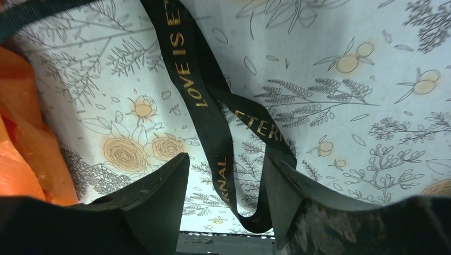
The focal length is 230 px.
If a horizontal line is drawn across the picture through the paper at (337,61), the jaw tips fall below it.
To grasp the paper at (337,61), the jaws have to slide right.
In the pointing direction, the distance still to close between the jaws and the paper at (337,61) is 3.3 centimeters.
